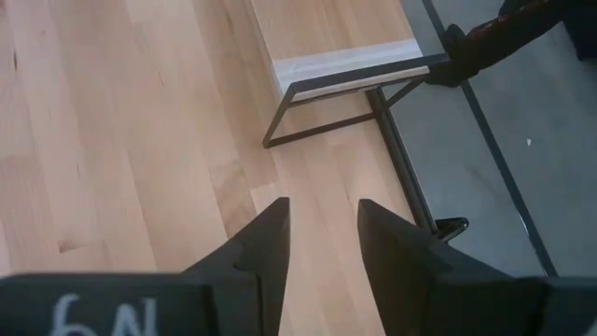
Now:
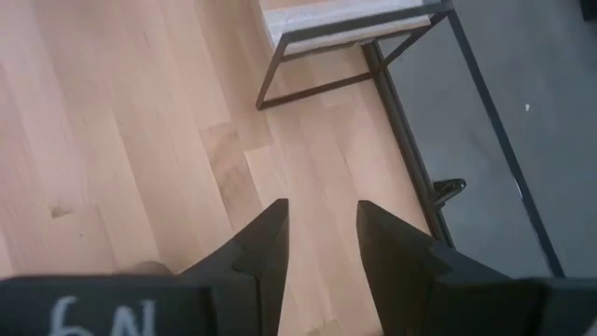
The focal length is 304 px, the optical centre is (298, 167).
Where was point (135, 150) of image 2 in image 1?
[145, 186]
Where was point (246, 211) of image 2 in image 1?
hidden
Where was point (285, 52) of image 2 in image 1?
[293, 99]
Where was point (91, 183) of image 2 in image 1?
[100, 218]
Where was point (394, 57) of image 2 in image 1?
[396, 100]
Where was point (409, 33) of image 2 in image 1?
[410, 79]
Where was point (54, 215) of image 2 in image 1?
[62, 250]
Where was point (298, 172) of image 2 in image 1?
[302, 209]
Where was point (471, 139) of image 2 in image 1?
[473, 172]
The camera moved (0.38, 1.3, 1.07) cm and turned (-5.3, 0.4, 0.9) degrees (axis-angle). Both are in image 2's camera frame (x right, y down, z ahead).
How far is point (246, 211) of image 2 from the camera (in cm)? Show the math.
In image 1: hidden, so can't triangulate
Estimated depth ≈ 40.3 cm
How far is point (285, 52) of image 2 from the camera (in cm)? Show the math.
In image 1: (293, 99)
Lens distortion: small
With the camera's turn undone = (293, 99) rotated by (5.3, -0.4, -0.9) degrees = (289, 69)
Shift in y = 69 − 52 = 17 px
Pixels from centre = 69 − 167 = -98 px
Depth = (focal length × move down − pixels from centre × move ahead) ÷ shift = (304 × 1.3 − (-98) × 1.07) ÷ 17 = (395.2 − (-104.86)) ÷ 17 = 500.06 ÷ 17 = 29.4 cm
